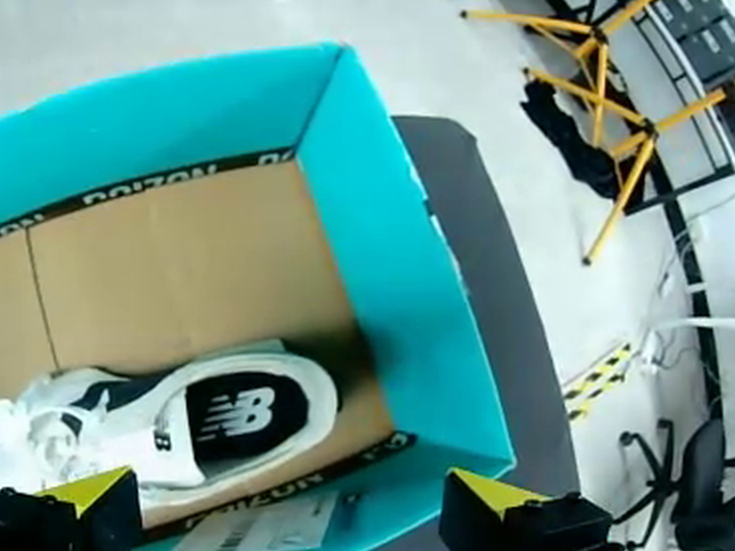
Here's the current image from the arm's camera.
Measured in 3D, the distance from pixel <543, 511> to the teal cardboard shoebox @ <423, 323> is 8.2 inches.
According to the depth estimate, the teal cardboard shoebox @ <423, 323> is 11.0 inches from the camera.
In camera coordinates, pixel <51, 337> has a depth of 10.5 inches.
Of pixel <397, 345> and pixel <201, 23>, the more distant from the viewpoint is pixel <201, 23>.
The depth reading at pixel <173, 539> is 9.1 inches.
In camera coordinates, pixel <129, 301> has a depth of 11.8 inches.
